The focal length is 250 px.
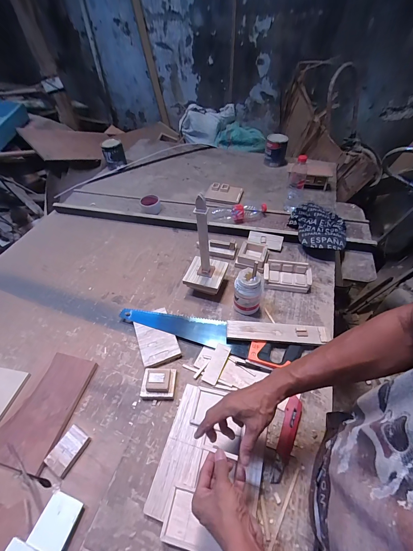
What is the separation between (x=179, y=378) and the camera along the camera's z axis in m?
0.646

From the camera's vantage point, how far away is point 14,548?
43.8 cm

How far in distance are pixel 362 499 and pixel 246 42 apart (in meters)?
2.550

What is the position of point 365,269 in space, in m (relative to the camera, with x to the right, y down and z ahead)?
(0.548, -0.022, 0.868)

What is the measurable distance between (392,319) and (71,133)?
6.967ft

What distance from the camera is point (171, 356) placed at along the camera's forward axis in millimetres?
668

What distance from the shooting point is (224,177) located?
52.73 inches

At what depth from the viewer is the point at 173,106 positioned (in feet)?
7.611

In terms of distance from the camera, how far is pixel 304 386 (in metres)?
0.413

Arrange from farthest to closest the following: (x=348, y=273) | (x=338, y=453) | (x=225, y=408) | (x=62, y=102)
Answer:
1. (x=62, y=102)
2. (x=348, y=273)
3. (x=225, y=408)
4. (x=338, y=453)

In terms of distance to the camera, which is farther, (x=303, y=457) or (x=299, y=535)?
(x=303, y=457)

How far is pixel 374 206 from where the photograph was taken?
1656 mm

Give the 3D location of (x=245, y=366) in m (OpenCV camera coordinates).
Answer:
(0.099, 0.234, 0.650)

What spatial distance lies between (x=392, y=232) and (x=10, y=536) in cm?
177.5

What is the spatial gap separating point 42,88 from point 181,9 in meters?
1.189

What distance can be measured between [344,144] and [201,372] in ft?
4.627

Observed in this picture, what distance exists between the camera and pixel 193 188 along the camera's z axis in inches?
50.39

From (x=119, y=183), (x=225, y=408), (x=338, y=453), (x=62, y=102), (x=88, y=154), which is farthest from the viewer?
(x=62, y=102)

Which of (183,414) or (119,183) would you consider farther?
(119,183)

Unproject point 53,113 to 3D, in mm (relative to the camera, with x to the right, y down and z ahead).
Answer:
(-1191, -1261, 1970)

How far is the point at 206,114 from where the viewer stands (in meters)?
1.773

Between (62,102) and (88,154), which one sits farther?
(62,102)

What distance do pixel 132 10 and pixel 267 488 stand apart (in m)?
2.835
